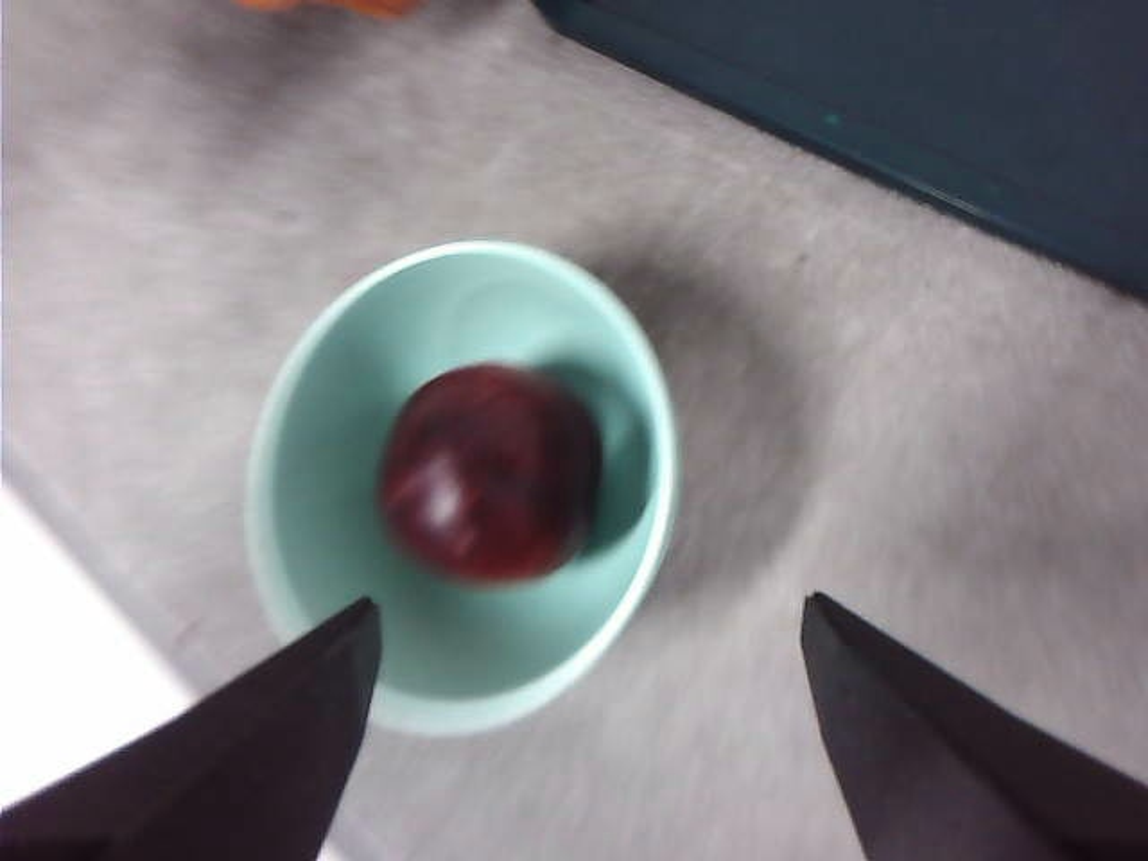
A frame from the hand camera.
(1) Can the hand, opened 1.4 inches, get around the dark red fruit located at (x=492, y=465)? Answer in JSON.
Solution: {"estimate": false}
